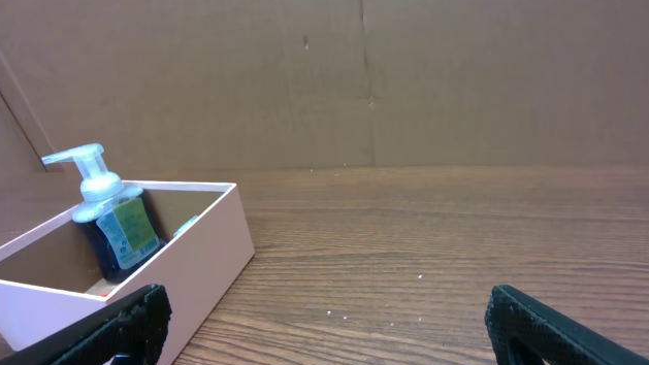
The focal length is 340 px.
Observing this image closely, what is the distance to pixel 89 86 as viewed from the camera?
2.374 feet

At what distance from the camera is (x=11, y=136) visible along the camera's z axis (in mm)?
846

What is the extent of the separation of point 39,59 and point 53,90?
2.64 inches

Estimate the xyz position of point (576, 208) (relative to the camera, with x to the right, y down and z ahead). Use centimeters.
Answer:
(33.2, 3.5, 43.9)

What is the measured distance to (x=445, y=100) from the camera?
55.2 centimetres

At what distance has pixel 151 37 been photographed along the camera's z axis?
634 mm

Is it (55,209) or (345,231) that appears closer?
(345,231)

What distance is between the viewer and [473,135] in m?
0.566

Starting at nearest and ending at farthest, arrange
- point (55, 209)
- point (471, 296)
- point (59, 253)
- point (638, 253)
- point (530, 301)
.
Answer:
point (530, 301), point (471, 296), point (638, 253), point (59, 253), point (55, 209)

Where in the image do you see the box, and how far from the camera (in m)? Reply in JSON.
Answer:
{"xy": [192, 266], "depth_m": 0.324}

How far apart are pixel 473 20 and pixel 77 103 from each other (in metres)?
0.828

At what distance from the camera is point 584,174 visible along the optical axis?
51.9cm

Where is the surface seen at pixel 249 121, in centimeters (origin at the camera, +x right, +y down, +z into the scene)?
(-15.0, -12.2, 66.5)

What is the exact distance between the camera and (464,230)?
0.427 meters

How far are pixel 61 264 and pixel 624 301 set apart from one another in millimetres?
582

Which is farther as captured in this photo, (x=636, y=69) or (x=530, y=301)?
(x=636, y=69)

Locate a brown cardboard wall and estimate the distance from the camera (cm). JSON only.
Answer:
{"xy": [409, 80], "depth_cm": 55.4}

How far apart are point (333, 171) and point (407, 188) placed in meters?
0.155

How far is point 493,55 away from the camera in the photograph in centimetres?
50.3
